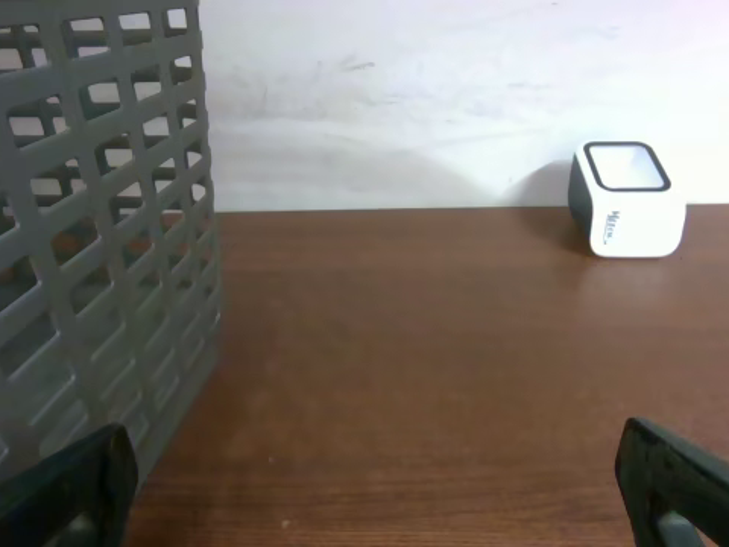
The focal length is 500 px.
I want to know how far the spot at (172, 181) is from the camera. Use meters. about 0.26 m
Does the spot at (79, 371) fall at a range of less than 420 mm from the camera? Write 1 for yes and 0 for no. 1
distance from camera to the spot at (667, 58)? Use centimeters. about 53 cm
